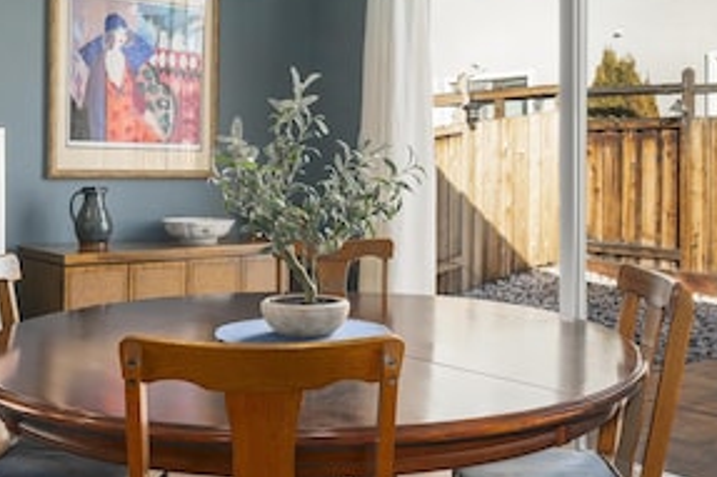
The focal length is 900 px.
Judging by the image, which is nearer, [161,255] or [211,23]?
[161,255]

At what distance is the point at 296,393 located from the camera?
138cm

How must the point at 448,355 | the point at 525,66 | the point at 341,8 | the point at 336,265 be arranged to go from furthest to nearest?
1. the point at 341,8
2. the point at 525,66
3. the point at 336,265
4. the point at 448,355

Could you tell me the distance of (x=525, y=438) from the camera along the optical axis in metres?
1.64

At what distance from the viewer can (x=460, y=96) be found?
4147mm

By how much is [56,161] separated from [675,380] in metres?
2.81

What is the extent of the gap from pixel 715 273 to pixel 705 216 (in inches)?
8.3

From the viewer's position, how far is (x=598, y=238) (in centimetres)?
356

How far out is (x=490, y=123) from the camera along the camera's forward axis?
4.01 metres

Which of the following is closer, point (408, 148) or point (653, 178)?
point (653, 178)

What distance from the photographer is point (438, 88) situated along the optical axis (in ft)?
13.9

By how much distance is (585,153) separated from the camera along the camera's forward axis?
3527 mm

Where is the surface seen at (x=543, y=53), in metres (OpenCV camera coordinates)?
(0.76, -0.76, 3.67)

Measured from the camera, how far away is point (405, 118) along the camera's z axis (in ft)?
13.4

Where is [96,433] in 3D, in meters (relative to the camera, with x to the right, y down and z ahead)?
(-0.45, 0.33, 1.56)

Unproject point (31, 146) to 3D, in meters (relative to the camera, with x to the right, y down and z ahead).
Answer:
(-1.38, -0.39, 3.76)

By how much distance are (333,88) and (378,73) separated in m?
0.51

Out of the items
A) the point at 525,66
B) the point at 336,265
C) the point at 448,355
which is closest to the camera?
the point at 448,355

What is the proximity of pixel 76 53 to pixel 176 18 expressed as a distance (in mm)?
537

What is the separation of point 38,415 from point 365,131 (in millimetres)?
2818

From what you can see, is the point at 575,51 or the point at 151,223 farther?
the point at 151,223

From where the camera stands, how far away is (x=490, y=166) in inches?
159

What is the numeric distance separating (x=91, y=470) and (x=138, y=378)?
802 millimetres
